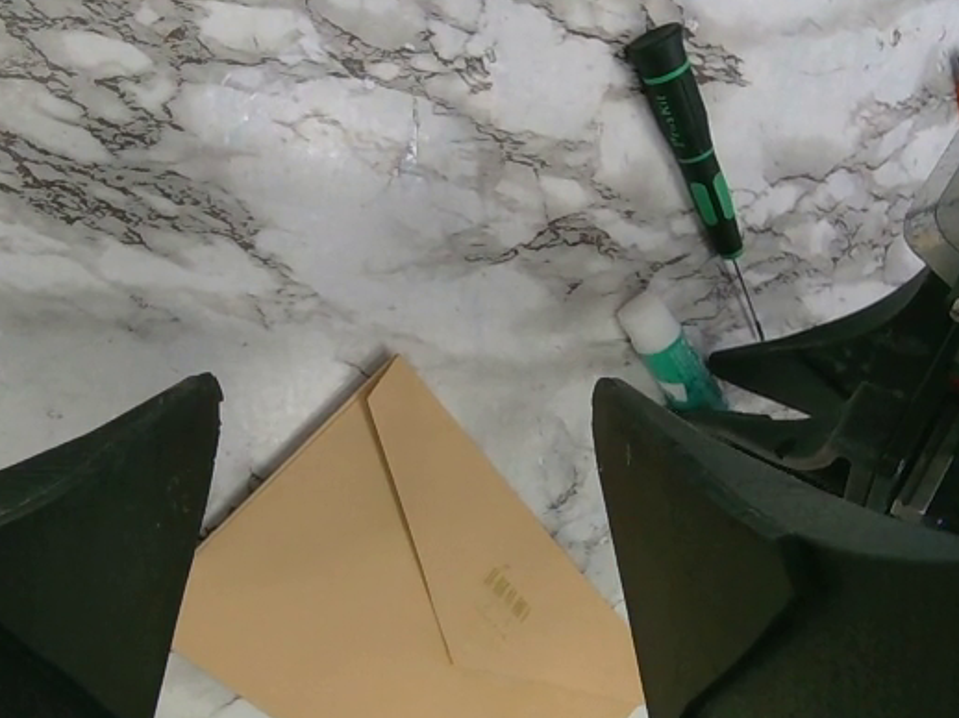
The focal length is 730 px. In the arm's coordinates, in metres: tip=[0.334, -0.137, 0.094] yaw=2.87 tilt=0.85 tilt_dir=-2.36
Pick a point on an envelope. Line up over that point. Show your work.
Envelope: at (384, 594)
Going straight down, the gripper lands at: (284, 327)
Offset right in the picture ≈ 0.032 m
Offset up in the picture ≈ -0.097 m
Picture right, in the arm's axes = (cos(yaw), sin(yaw)) = (cos(2.87), sin(2.87)) = (-0.963, 0.268)
Picture up, in the arm's axes = (-sin(yaw), cos(yaw)) = (-0.268, -0.963)
Move = offset right × picture right + offset up × picture up = 0.032 × (-0.963, 0.268) + (-0.097) × (-0.268, -0.963) = (-0.005, 0.102) m
Goal = tip + move = (0.334, -0.137) + (-0.005, 0.102) = (0.329, -0.035) m
Distance to move = √((-0.005)² + 0.102²) = 0.102 m
Lined up before moving (within 0.02 m)? 0.102 ≥ 0.02, so no
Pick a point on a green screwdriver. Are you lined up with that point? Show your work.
Green screwdriver: at (660, 58)
Going straight down, the gripper lands at: (284, 327)
Offset right in the picture ≈ 0.130 m
Offset up in the picture ≈ 0.086 m
Picture right, in the arm's axes = (cos(yaw), sin(yaw)) = (cos(2.87), sin(2.87)) = (-0.963, 0.268)
Picture up, in the arm's axes = (-sin(yaw), cos(yaw)) = (-0.268, -0.963)
Move = offset right × picture right + offset up × picture up = 0.130 × (-0.963, 0.268) + 0.086 × (-0.268, -0.963) = (-0.148, -0.048) m
Goal = tip + move = (0.334, -0.137) + (-0.148, -0.048) = (0.186, -0.185) m
Distance to move = √((-0.148)² + (-0.048)²) = 0.156 m
Lined up (within 0.02 m)? 0.156 ≥ 0.02, so no
